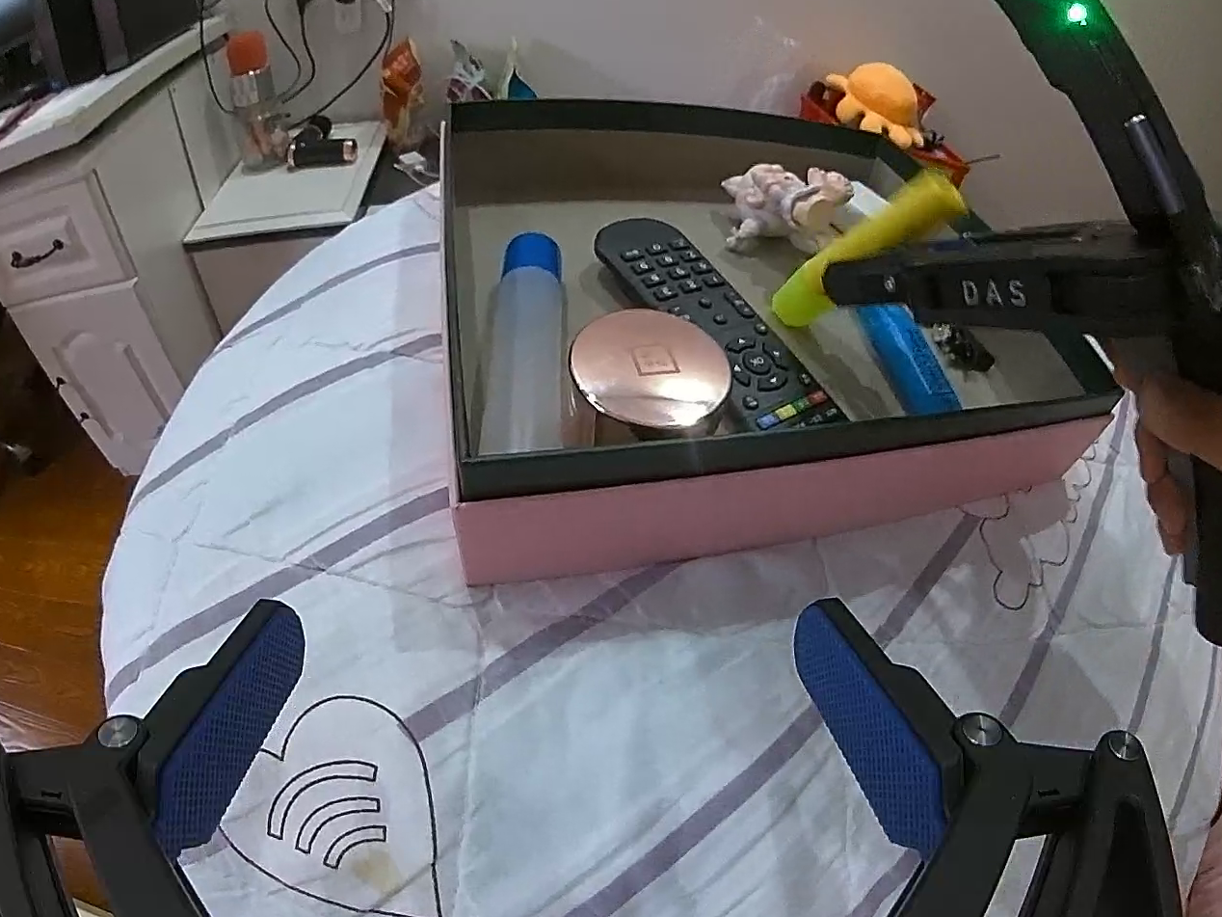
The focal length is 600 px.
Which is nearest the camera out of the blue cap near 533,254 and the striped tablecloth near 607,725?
The striped tablecloth
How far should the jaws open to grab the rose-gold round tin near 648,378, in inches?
1.7 inches
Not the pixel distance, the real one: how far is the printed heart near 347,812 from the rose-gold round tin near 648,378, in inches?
5.5 inches
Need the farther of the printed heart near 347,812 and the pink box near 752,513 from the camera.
The pink box
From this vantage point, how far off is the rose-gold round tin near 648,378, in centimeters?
15.5 centimeters
